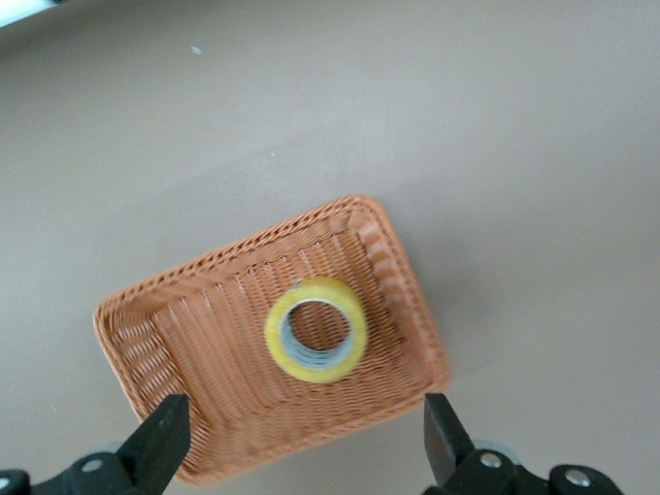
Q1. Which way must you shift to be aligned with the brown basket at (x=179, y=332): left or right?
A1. For alignment with the brown basket, the direction of travel is left.

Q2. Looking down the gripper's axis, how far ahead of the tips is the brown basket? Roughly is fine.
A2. Measured along the approach axis, the fingertips are short of the brown basket by 13 inches.

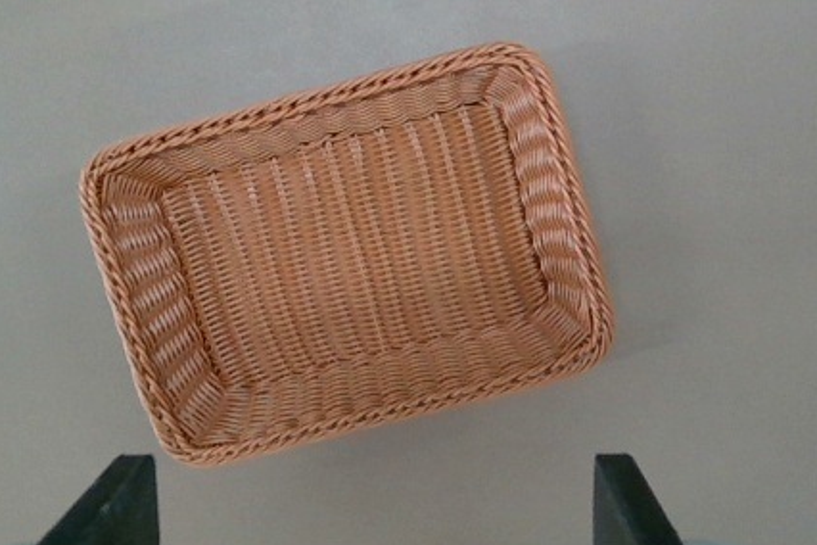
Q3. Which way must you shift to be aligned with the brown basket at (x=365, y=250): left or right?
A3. For alignment with the brown basket, the direction of travel is left.

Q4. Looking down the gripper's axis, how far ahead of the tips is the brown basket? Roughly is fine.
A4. Measured along the approach axis, the fingertips are short of the brown basket by 16 inches.

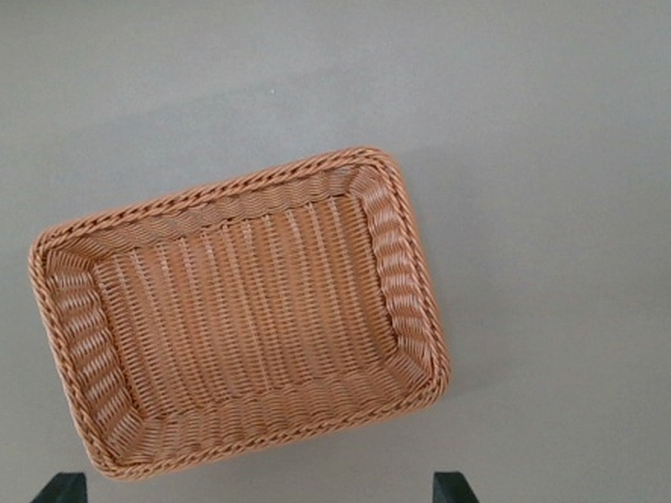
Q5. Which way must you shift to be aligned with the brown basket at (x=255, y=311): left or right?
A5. For alignment with the brown basket, the direction of travel is left.

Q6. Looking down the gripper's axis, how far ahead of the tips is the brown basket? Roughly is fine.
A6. Measured along the approach axis, the fingertips are short of the brown basket by 16 inches.

